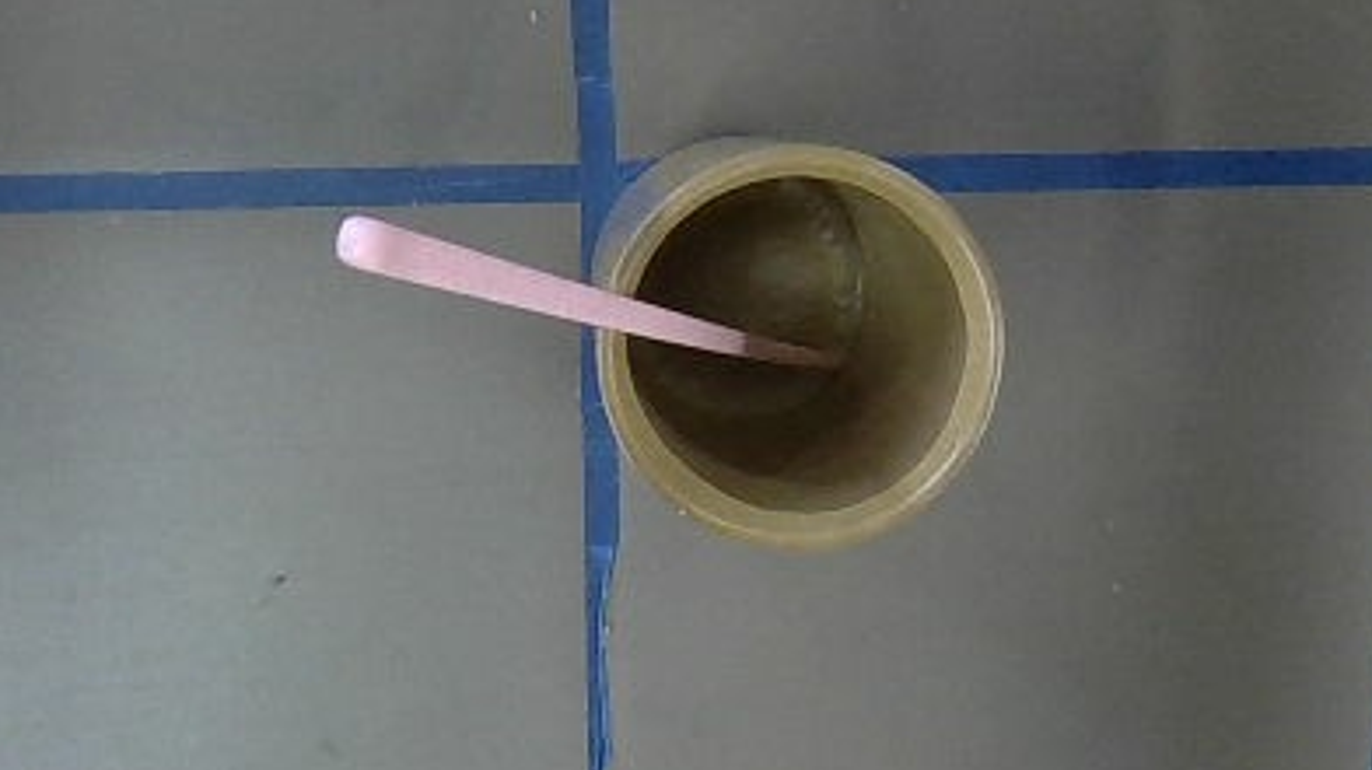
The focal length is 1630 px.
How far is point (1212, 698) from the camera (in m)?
0.482
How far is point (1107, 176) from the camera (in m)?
0.440
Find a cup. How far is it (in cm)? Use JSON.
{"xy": [813, 246], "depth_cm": 42.8}
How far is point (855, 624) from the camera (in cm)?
47.2
